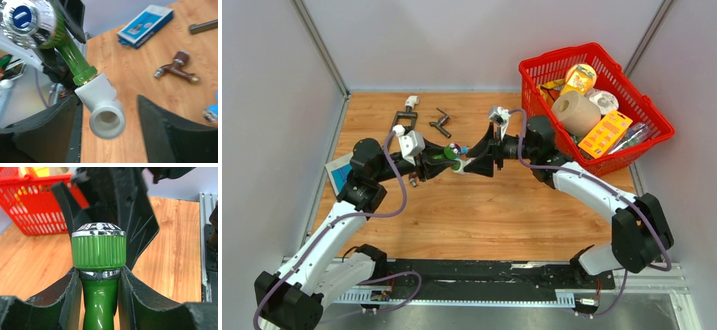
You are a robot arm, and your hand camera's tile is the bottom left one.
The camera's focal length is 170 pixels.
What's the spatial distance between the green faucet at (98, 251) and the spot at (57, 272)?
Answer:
about 43.9 cm
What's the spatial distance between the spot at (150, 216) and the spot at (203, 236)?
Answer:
about 46.1 cm
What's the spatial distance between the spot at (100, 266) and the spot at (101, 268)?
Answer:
about 0.2 cm
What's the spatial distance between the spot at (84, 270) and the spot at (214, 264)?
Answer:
about 50.0 cm
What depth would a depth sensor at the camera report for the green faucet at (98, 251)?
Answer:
about 10.6 cm
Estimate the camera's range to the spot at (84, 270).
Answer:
about 11.4 cm
